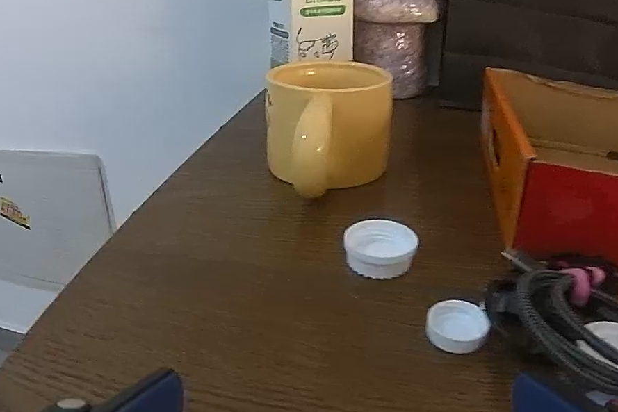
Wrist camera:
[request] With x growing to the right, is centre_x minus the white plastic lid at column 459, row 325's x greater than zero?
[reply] no
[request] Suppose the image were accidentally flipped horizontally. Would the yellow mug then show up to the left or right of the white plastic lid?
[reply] right
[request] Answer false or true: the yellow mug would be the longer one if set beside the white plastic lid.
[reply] true
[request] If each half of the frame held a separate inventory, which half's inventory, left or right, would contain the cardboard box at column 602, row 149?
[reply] right
